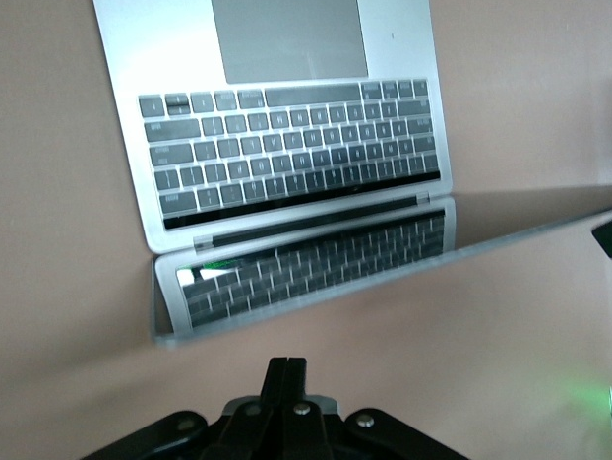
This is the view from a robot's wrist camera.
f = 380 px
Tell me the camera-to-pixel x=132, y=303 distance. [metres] 0.295 meters
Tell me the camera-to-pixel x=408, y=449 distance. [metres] 0.095 meters
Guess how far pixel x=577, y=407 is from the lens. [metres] 0.503 meters
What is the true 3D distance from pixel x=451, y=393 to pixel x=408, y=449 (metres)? 0.375 meters
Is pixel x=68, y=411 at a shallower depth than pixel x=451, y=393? Yes
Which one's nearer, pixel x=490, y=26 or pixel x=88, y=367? Pixel x=88, y=367
